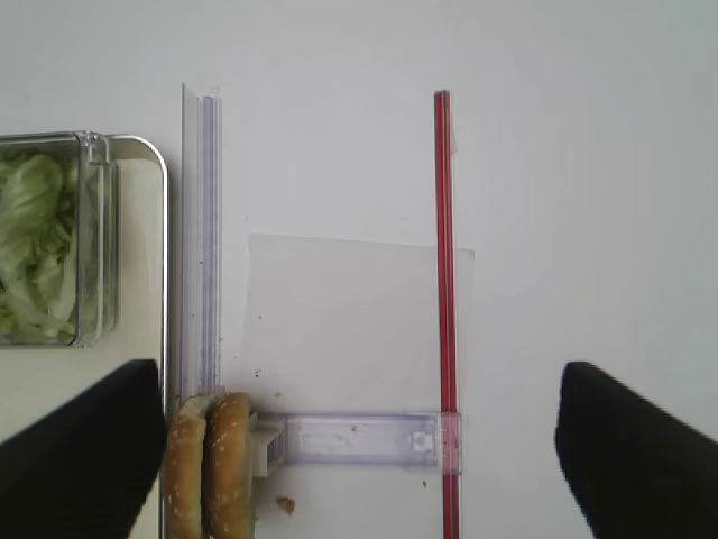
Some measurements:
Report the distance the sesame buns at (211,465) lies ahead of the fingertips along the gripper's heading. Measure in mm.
Approx. 136 mm.

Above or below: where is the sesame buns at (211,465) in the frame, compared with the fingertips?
In the frame, the sesame buns at (211,465) is below the fingertips.

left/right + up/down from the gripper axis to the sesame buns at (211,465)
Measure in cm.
Move the gripper 8 cm left and 14 cm down.

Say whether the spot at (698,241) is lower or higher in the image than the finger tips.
The spot at (698,241) is higher in the image.

